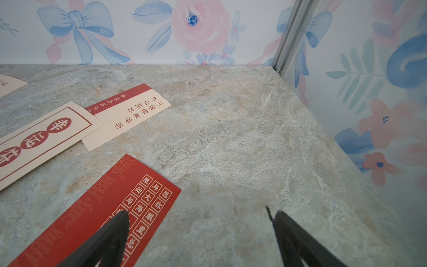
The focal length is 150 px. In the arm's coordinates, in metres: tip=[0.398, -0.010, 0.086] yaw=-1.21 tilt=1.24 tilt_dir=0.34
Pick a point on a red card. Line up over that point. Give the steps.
Red card: pixel (88, 208)
Going straight down, the gripper lands at: (200, 245)
Error right in the picture ≈ -0.124 m
Error up in the picture ≈ 0.029 m
Picture right, in the arm's axes = (cos(yaw), sin(yaw)) = (cos(-1.21), sin(-1.21)) = (0.353, -0.936)
Picture up, in the arm's axes = (-sin(yaw), cos(yaw)) = (0.936, 0.353)
Move = error right * picture right + error up * picture up = -0.124 * (0.353, -0.936) + 0.029 * (0.936, 0.353) = (-0.017, 0.126) m
Goal = tip + move = (0.398, -0.010) + (-0.017, 0.126) = (0.381, 0.116) m
Length of the move = sqrt((-0.017)^2 + 0.126^2) = 0.127 m
Lined up to begin with (within 0.02 m)? 0.127 >= 0.02, so no
